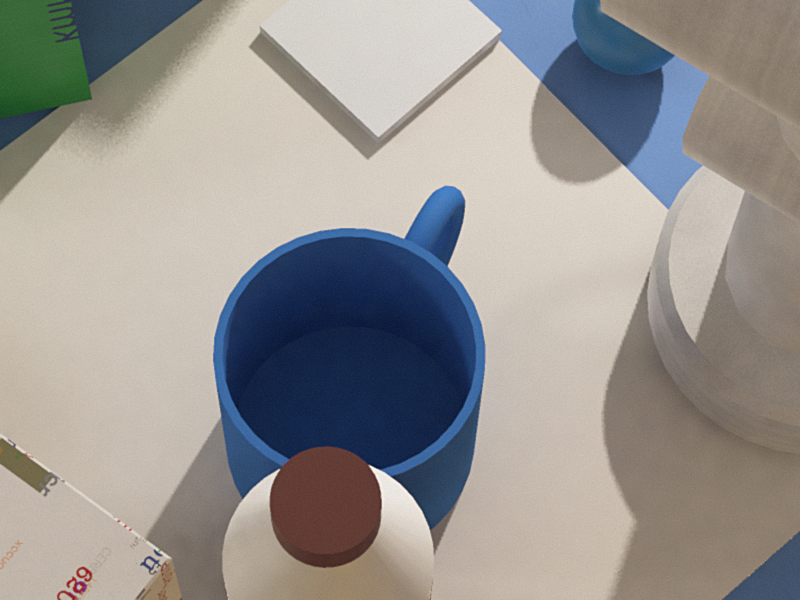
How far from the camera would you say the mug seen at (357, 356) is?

The camera is 87.9 centimetres from the mug seen at (357, 356).

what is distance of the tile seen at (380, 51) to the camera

It's 92.2 centimetres away.

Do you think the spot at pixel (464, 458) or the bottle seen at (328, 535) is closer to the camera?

The bottle seen at (328, 535).

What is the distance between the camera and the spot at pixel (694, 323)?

Roughly 85.2 centimetres from the viewpoint.

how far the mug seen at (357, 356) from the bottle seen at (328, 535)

21.4 centimetres

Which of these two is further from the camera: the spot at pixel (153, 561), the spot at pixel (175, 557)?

The spot at pixel (175, 557), by depth.

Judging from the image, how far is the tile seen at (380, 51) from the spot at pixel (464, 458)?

approx 17.3 centimetres

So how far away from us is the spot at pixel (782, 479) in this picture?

86.8 centimetres, roughly.

